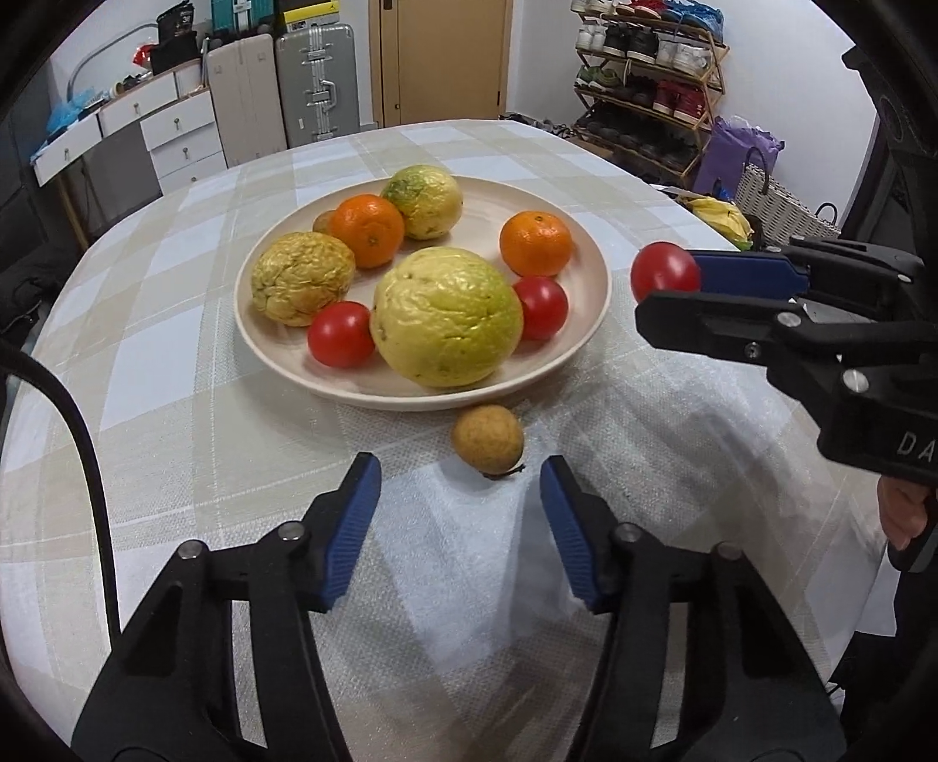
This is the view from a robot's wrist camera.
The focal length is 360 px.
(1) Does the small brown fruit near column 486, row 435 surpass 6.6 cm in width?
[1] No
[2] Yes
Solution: 1
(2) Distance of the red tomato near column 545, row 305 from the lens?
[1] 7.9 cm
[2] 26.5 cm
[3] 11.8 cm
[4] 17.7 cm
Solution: 4
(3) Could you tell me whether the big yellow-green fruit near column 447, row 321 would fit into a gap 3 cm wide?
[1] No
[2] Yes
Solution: 1
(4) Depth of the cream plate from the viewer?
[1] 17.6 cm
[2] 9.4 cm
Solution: 1
